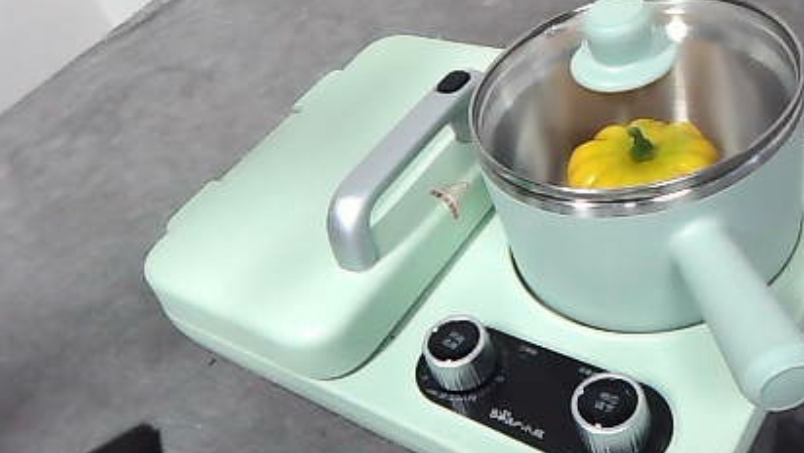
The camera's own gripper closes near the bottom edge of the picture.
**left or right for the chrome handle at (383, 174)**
Left.

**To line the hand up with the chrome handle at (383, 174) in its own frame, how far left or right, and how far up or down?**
4.4 cm to the left / 6.3 cm down.

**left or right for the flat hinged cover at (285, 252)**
Left.

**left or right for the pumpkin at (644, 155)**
Right.

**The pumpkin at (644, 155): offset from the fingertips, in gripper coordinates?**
8.6 cm to the right / 4.3 cm down / 30.4 cm forward.

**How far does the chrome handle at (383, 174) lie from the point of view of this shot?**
~46.2 cm.

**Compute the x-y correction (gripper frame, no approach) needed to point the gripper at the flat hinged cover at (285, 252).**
10.0 cm to the left / 11.1 cm down.

